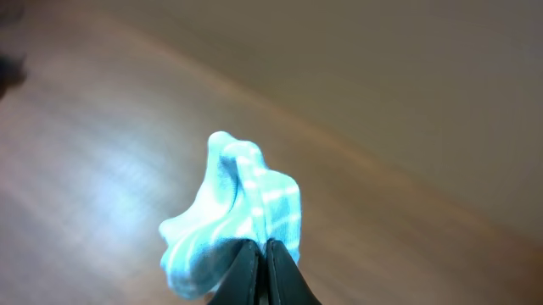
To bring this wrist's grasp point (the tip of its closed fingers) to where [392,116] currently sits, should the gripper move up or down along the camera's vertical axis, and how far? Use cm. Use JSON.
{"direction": "up", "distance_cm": 8.7}

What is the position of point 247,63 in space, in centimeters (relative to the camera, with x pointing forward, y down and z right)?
(49.7, -15.9, -3.9)

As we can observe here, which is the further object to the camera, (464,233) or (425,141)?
(464,233)

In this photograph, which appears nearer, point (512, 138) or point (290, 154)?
point (512, 138)

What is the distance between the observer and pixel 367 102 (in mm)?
412

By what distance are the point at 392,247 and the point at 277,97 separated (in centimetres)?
31.6

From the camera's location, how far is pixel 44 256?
369mm

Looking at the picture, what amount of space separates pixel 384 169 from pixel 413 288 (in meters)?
0.188

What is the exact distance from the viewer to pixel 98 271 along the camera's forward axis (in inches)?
14.35

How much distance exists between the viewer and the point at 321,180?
1.514 ft

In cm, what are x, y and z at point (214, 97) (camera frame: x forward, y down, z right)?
(54.0, -10.7, -10.7)

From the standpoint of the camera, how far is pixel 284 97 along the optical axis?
1.659 ft

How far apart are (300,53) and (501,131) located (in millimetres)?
279

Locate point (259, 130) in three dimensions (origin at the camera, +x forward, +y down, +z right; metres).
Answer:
(0.506, -0.039, -0.018)

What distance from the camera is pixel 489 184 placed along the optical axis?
1.291 ft

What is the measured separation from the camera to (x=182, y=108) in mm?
520

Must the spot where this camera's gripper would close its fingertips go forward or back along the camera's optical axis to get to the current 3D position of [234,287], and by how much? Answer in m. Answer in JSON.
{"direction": "back", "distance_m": 0.034}

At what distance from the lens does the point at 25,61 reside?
0.553 m

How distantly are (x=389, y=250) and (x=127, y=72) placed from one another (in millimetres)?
580

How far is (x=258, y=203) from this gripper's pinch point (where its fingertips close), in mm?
17

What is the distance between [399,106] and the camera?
1.270 ft

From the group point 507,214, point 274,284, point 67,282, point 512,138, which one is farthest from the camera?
point 507,214

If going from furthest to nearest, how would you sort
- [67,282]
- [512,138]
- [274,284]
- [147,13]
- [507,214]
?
[147,13] → [507,214] → [67,282] → [512,138] → [274,284]

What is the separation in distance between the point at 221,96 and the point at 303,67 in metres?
0.185

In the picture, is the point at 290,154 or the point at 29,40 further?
the point at 29,40

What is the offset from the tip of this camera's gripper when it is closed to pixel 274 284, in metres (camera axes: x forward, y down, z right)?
(-0.031, -0.004, 0.001)

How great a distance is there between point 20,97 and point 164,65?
0.863ft
